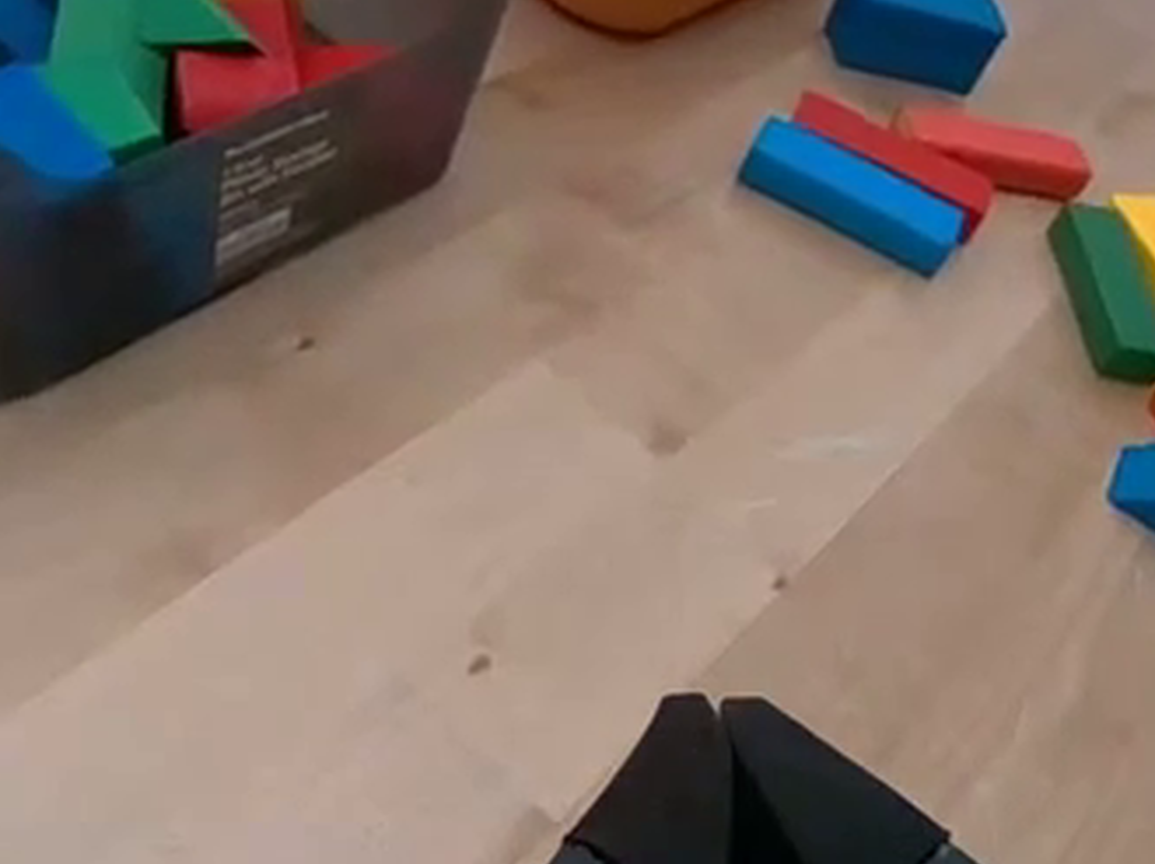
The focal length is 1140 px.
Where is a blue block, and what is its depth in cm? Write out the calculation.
Location: (806, 173)
Endpoints: (755, 146), (954, 248)
Size in the image = sqrt((954 - 755)^2 + (248 - 146)^2) = 224 px
True size: about 7.5 cm
Distance = focal length * true size / size in the image = 1140 * 7.5 / 224 = 38.2 cm
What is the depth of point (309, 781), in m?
0.236
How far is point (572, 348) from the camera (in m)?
0.323
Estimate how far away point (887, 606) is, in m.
0.304
